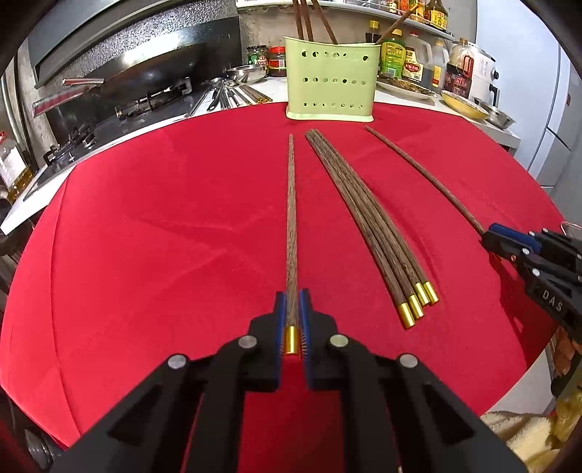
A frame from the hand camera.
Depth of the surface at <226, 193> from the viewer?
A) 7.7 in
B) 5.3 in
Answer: A) 7.7 in
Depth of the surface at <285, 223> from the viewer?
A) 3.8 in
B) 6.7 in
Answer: B) 6.7 in
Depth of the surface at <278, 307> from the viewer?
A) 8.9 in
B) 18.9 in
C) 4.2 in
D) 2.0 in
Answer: C) 4.2 in
